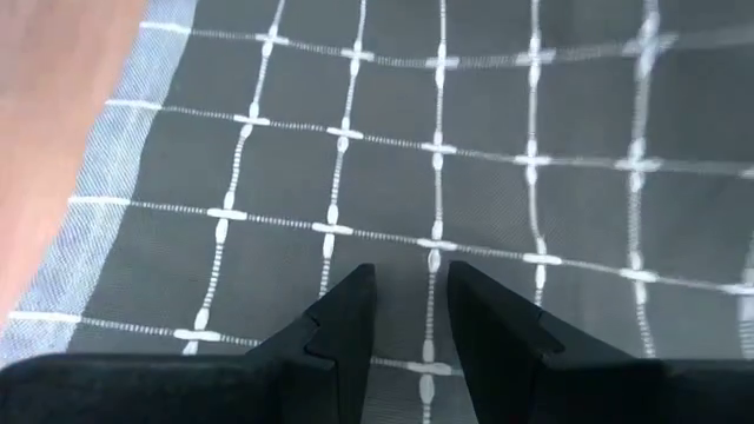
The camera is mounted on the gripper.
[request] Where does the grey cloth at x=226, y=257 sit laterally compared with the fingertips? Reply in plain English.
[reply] About 0.054m to the left, I think.
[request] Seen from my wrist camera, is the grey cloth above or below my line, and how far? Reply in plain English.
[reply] Target offset 0.007m up.
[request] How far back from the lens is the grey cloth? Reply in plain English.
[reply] Maybe 0.108m.
